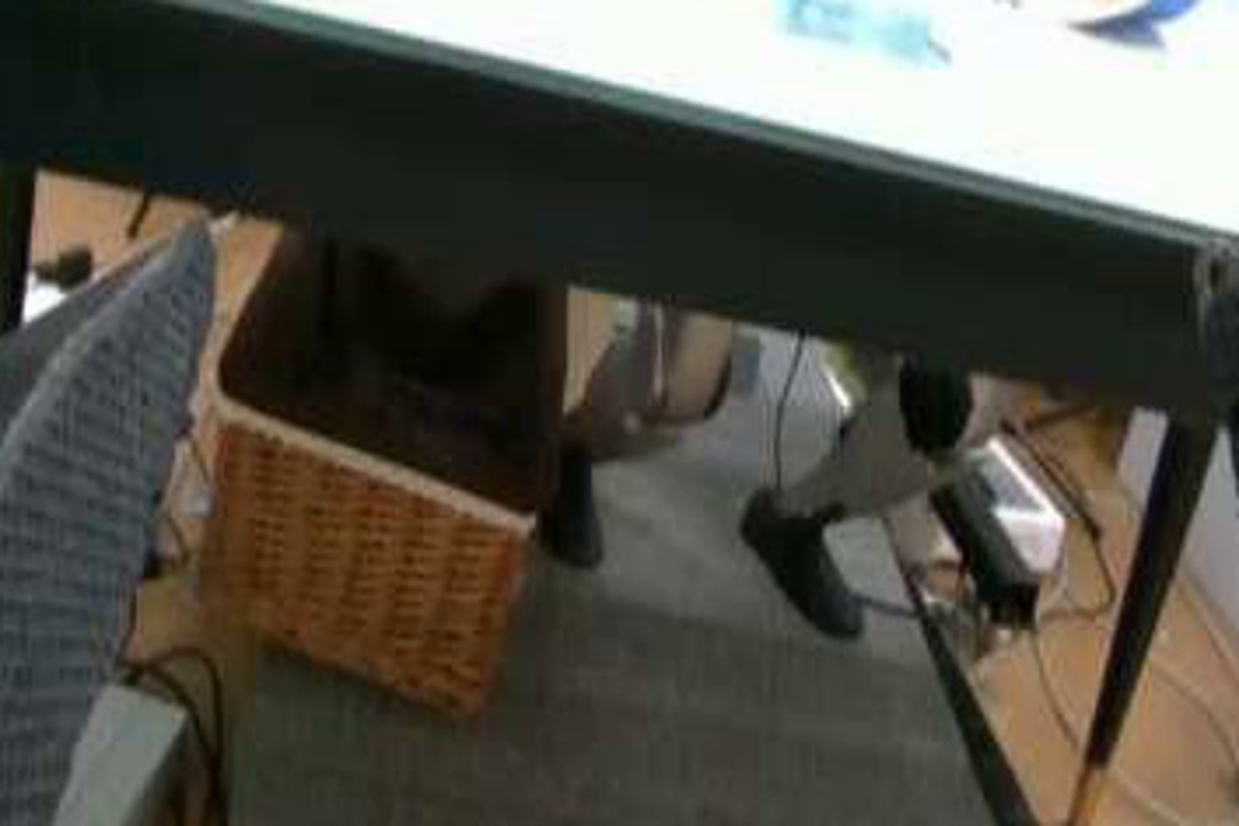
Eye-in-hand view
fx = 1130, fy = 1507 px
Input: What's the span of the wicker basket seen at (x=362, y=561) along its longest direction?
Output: 11.0 inches.
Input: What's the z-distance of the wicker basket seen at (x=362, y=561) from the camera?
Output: 41.5 inches.
